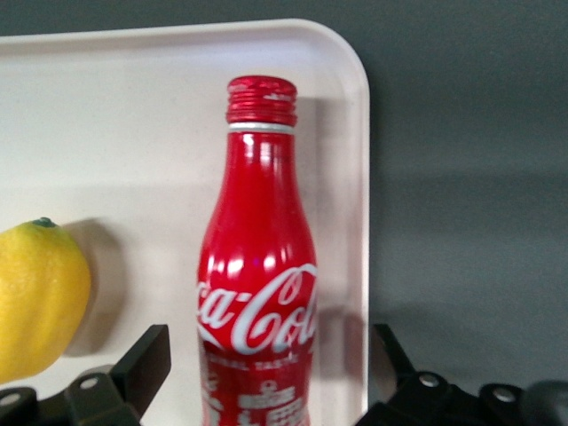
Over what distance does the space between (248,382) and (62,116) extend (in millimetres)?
160

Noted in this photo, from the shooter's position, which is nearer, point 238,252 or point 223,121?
point 238,252

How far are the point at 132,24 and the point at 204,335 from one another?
15.2 cm

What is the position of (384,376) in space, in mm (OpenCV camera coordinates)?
(33, 55, 115)

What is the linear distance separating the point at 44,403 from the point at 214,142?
12.2 centimetres

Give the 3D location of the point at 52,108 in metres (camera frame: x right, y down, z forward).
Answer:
(-0.122, -0.054, 0.175)

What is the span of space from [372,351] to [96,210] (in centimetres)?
15.3

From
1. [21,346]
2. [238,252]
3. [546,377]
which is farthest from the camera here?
[546,377]

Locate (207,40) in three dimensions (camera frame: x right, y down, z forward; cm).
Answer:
(-3.9, -8.3, 16.2)

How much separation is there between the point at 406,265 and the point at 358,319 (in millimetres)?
37

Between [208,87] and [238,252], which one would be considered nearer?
[238,252]

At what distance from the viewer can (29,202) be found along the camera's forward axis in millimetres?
182

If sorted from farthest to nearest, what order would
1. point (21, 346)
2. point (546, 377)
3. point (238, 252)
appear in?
point (546, 377), point (21, 346), point (238, 252)

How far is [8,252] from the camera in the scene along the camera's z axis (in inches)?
5.71

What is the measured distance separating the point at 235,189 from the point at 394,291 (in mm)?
102

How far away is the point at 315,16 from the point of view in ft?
0.531

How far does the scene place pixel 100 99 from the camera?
173 mm

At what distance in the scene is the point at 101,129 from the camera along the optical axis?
0.573 feet

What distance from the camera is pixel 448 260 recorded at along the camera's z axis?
173mm

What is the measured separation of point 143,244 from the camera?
181mm

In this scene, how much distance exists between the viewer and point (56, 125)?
17.6 centimetres

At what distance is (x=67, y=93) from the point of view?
0.569 feet
